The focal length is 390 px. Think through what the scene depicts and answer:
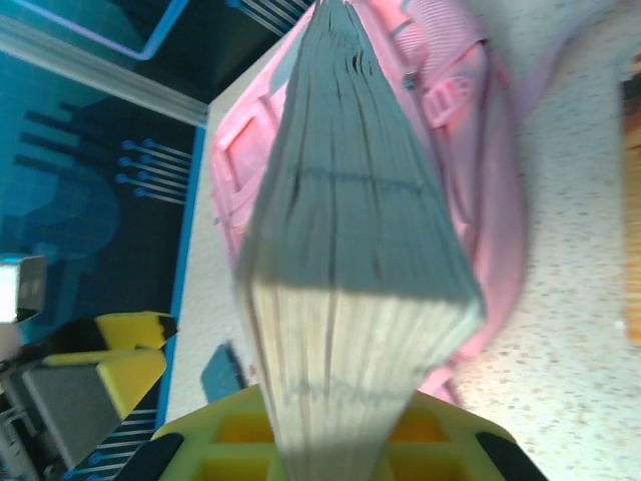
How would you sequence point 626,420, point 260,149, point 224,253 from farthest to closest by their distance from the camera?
point 224,253, point 260,149, point 626,420

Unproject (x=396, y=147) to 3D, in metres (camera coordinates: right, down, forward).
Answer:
(0.012, -0.015, 0.062)

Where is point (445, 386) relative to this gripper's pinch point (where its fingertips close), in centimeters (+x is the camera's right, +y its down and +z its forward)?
(9.4, 7.5, 20.9)

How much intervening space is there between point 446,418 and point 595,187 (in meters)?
0.247

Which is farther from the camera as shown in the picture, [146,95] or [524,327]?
[146,95]

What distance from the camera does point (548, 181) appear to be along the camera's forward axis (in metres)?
0.272

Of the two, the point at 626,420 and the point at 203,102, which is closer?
the point at 626,420

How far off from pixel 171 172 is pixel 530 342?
787 mm

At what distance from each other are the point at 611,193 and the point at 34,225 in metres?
0.818

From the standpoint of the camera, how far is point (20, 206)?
676mm

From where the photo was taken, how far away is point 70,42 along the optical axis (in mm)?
719

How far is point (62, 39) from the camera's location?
71.2 cm

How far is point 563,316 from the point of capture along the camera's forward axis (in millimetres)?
249

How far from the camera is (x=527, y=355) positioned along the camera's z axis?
261mm

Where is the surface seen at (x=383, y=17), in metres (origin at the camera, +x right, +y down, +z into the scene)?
(0.056, -0.209, 0.359)

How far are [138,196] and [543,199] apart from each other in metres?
0.754

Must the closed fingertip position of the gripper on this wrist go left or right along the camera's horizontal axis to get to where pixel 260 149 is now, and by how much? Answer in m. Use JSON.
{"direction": "left", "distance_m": 0.074}

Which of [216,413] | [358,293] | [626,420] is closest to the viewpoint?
[358,293]

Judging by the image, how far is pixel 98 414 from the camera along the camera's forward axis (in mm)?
212

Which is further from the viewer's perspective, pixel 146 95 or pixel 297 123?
pixel 146 95

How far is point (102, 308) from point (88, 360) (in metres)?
0.590

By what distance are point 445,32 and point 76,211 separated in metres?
0.705

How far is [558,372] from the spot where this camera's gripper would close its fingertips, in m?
0.217

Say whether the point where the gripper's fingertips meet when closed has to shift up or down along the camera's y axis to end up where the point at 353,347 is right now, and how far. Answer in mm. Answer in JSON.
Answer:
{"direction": "up", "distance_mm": 22}

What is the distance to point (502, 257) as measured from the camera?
0.886 feet

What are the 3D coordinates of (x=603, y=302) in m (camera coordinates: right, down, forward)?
(0.170, 0.035, 0.234)

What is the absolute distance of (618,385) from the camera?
22.1 cm
